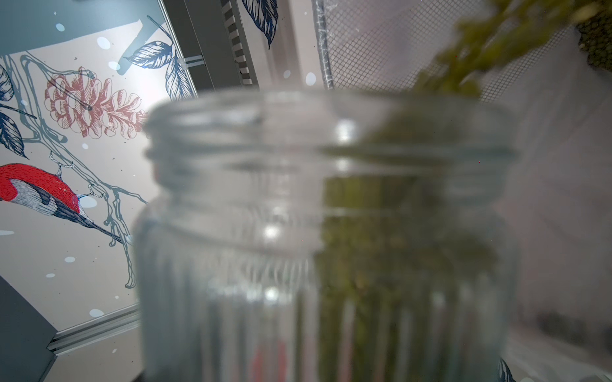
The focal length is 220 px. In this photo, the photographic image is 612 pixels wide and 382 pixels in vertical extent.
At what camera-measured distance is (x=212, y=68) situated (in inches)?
10.62

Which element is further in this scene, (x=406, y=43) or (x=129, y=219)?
(x=129, y=219)

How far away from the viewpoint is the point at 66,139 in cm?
40.7

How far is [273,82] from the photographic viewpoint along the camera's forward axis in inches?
17.92

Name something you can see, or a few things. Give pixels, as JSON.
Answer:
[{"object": "ribbed glass jar", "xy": [262, 270]}]

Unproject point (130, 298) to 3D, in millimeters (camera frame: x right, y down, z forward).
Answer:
(-445, 254, 562)

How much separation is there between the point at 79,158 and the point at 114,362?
42.3cm

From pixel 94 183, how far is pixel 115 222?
0.09 m

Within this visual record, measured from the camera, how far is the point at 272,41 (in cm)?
42.6

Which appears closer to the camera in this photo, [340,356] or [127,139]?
[340,356]

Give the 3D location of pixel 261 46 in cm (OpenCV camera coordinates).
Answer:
(-8.5, -26.1, 42.5)

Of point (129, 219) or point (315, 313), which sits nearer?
point (315, 313)

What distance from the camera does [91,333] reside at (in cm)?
53.8

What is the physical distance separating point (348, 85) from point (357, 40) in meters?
0.03

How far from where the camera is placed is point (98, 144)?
42.2cm

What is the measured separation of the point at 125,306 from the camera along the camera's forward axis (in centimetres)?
56.7

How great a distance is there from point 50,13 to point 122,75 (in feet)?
0.36

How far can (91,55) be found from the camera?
36.9 cm
